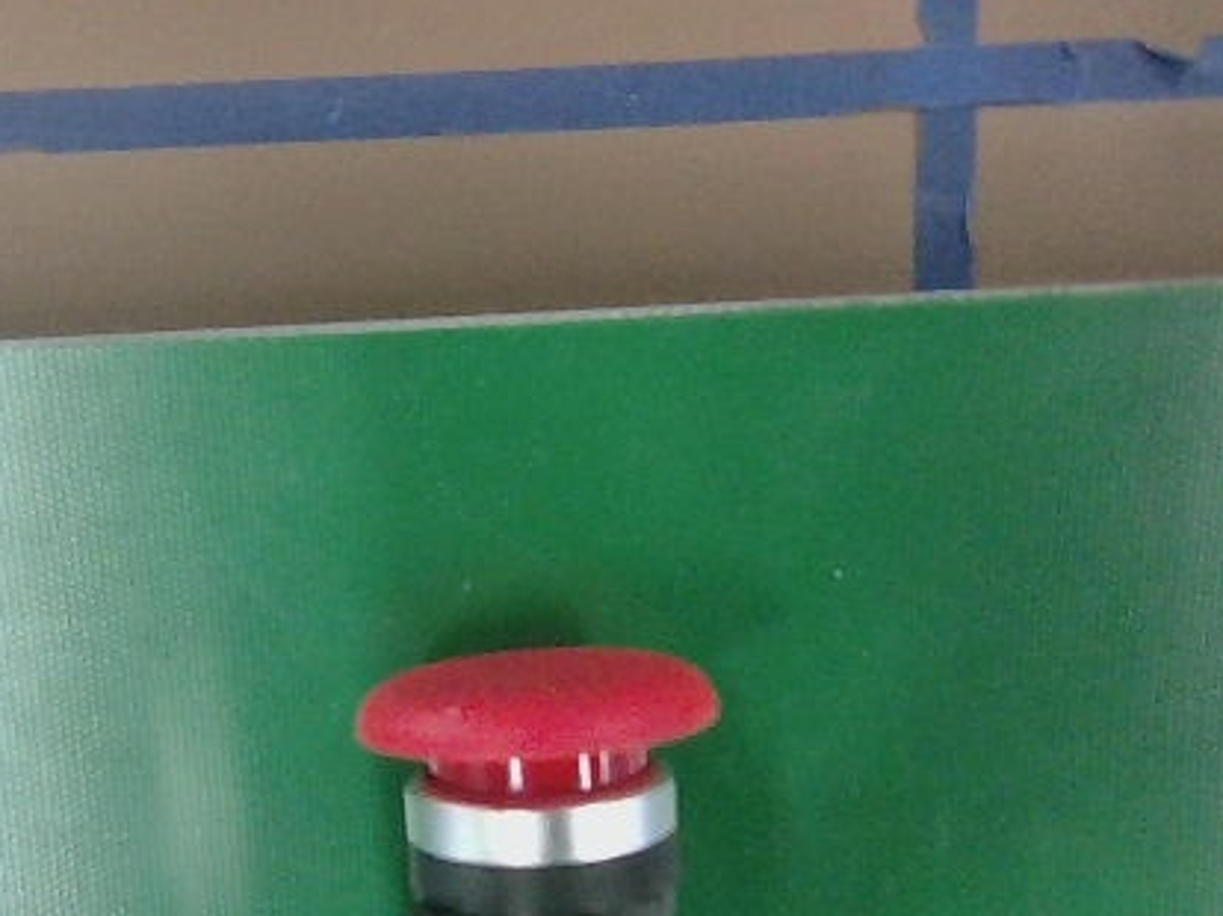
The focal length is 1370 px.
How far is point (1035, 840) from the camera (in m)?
0.173
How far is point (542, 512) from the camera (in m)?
0.168
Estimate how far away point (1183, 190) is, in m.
0.227
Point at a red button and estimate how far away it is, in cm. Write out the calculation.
Position in the image: (547, 722)
Opposite edges: (358, 723), (713, 723)
Size in pixels = 713 − 358 = 355 px
Real size ≈ 4.0 cm
Distance = focal length × real size ÷ size in pixels = 1370 × 4.0 ÷ 355 = 15.4 cm
